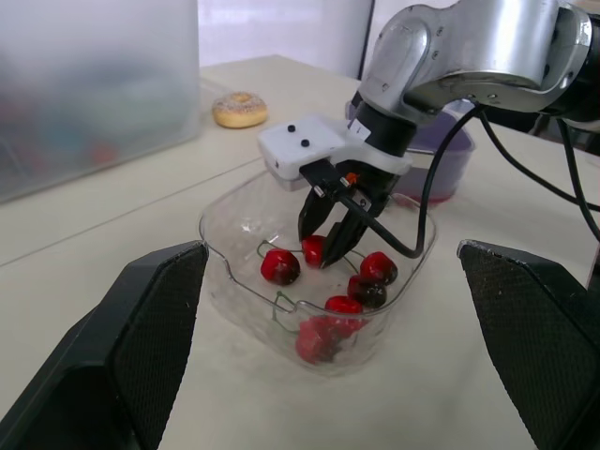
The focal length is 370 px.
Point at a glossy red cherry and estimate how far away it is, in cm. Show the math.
Position in the image: (313, 243)
Edges: (309, 265), (314, 235)
Size in pixels = sqrt((314 - 309)**2 + (265 - 235)**2) = 30 px
Physical size ~ 2.7 cm
Distance from the camera = focal length * physical size / size in pixels = 370 * 2.7 / 30 = 33.3 cm
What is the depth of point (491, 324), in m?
0.087
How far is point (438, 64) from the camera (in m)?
0.218
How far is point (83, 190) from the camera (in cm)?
41.0
